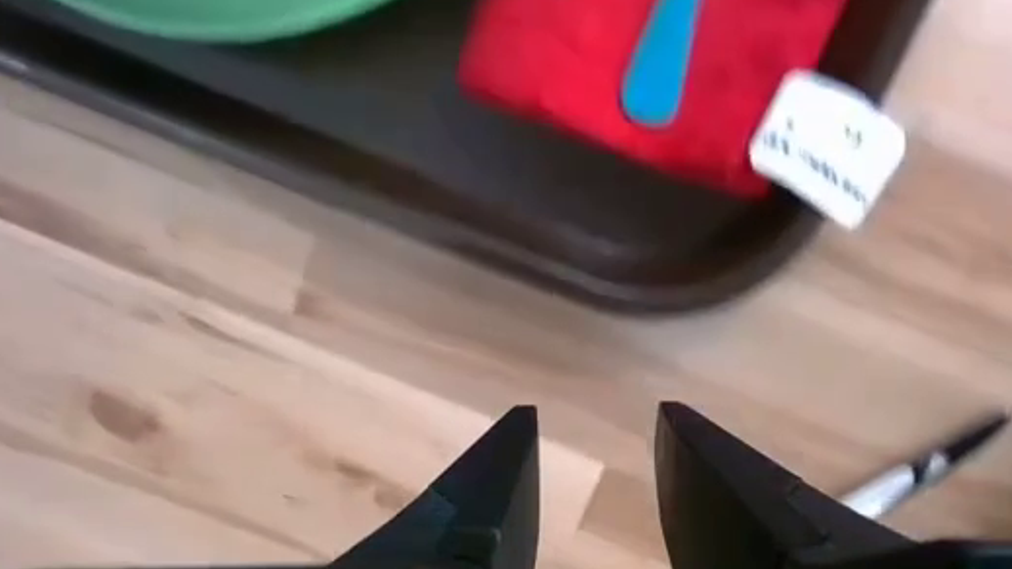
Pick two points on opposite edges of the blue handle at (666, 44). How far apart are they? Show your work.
True size ≈ 1.8 cm
Edge pixels: (641, 39), (691, 50)
Apparent size = √((691 − 641)² + (50 − 39)²) = 51 px
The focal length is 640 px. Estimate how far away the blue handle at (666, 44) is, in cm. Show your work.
Depth = focal length × true size / apparent size = 640 × 1.8 / 51 = 22.6 cm
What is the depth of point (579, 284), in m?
0.229
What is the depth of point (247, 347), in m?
0.267
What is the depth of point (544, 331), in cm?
25.8
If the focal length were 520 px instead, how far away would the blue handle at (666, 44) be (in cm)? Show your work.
Depth = focal length × true size / apparent size = 520 × 1.8 / 51 = 18.4 cm
